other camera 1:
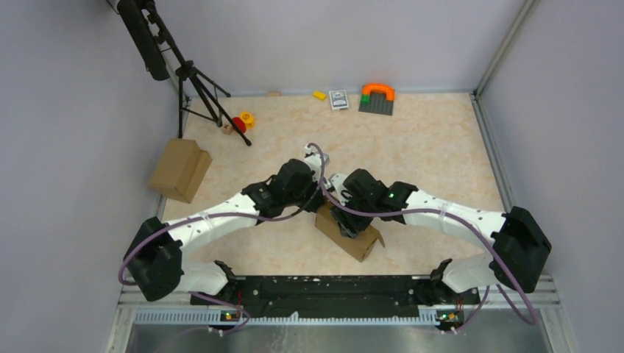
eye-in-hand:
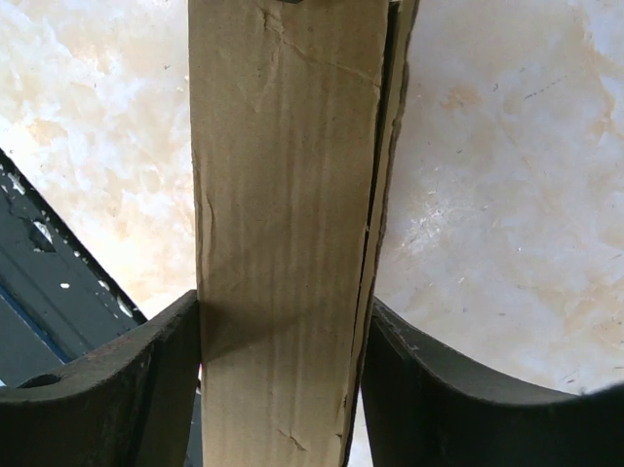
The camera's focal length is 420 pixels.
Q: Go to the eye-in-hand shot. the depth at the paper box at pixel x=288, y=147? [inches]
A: Approximately 4.3 inches.
